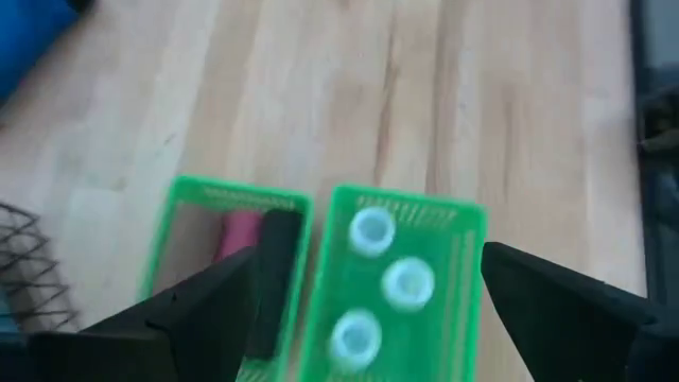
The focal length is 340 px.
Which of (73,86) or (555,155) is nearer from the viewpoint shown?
(555,155)

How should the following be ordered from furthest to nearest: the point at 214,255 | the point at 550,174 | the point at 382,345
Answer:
the point at 550,174 > the point at 382,345 > the point at 214,255

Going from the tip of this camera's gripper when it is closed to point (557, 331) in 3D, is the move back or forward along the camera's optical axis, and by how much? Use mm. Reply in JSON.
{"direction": "back", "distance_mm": 35}

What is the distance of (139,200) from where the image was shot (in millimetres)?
322

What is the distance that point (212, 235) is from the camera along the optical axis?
253 mm

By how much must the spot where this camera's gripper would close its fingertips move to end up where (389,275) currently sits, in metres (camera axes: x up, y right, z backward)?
(-0.047, 0.029, -0.170)

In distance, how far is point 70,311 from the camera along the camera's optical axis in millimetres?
298

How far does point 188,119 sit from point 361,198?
200 millimetres

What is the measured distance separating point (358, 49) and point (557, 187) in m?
0.234

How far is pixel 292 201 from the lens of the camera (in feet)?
0.855

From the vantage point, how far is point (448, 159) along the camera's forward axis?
321 millimetres

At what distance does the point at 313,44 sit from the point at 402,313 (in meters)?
0.278

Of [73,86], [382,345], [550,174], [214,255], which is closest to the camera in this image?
[214,255]

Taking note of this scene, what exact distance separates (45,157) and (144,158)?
10.2 cm

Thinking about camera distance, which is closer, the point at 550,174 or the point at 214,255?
the point at 214,255

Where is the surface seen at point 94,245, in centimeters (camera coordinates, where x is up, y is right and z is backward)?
(-4.7, -22.7, -31.2)

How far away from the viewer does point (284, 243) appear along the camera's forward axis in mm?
249

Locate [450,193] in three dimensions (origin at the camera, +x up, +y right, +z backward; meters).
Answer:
(0.001, 0.099, -0.313)

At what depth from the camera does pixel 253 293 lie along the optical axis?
0.095 meters

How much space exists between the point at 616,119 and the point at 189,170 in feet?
1.351

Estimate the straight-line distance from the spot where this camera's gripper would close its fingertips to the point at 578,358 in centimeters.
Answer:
5.7

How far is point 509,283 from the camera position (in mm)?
91

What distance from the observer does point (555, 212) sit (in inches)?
12.03

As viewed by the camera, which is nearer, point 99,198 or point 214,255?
point 214,255

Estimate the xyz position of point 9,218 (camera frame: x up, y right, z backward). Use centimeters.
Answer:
(-2.2, -31.5, -32.2)

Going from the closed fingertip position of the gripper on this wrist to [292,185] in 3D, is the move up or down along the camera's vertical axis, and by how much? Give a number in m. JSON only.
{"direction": "up", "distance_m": 0.028}

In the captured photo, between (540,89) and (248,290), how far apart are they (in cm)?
35.2
